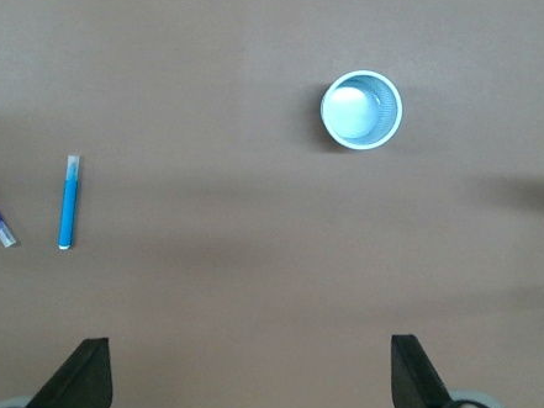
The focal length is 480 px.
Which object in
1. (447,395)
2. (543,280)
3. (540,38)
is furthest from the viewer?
(543,280)

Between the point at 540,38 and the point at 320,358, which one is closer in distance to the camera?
the point at 540,38

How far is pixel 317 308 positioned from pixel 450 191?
245 mm

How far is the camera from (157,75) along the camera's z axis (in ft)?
2.08

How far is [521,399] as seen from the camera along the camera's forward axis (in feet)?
2.26

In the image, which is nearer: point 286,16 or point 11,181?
point 286,16

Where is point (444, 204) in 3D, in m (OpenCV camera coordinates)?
(0.234, 0.000, 0.643)

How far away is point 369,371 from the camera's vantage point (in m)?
0.69

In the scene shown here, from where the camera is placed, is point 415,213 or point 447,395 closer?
point 447,395

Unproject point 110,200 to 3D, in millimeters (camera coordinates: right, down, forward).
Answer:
(-224, -6, 668)

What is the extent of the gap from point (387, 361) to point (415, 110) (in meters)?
0.35

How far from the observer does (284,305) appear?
26.84 inches

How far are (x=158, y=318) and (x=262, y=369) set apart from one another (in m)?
0.17

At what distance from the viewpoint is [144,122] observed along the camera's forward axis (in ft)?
2.12

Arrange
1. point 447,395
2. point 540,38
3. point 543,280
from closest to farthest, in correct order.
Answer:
point 447,395 < point 540,38 < point 543,280

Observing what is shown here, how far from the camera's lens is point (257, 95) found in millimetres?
631

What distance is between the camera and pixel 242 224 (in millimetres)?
664

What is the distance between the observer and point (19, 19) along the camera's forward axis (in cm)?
62.9

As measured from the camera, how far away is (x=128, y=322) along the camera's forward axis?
27.54 inches

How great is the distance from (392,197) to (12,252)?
540 mm

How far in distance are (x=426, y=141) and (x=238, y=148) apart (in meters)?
0.25

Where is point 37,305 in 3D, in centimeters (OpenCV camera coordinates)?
(-33.7, 14.5, 70.3)

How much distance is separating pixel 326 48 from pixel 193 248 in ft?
1.07
